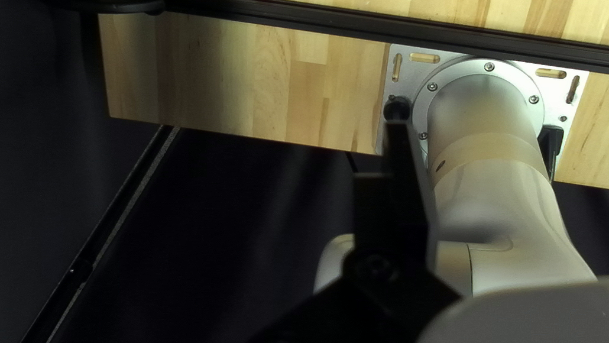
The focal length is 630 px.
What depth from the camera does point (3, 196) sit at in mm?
642

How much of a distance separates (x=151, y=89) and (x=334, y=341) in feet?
1.955

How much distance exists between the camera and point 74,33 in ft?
2.338

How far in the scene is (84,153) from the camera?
78.3cm

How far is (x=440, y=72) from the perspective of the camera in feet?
1.917

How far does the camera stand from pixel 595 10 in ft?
1.771

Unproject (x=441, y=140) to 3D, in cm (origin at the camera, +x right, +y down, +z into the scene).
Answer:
(11.3, -2.6, 50.9)

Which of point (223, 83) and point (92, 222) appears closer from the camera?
point (223, 83)

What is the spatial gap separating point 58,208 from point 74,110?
116 mm

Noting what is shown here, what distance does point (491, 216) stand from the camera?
40.6 centimetres

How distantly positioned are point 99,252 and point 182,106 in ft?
0.893

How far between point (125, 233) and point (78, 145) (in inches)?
5.93

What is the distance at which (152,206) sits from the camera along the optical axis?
894 mm

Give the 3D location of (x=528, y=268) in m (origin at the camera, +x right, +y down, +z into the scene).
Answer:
(0.128, 0.055, 0.355)

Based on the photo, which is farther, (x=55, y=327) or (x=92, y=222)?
(x=92, y=222)

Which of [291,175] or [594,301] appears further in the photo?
[291,175]

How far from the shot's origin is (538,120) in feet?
1.929

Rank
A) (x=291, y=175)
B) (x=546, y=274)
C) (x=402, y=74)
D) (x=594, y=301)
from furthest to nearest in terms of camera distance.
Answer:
1. (x=291, y=175)
2. (x=402, y=74)
3. (x=546, y=274)
4. (x=594, y=301)

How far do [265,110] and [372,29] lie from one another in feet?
0.486

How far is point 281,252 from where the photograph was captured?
0.859 meters

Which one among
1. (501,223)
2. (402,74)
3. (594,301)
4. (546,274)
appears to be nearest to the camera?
(594,301)

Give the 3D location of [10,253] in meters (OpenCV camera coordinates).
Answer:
(-0.303, 0.084, 0.668)

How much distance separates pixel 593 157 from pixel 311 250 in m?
0.392
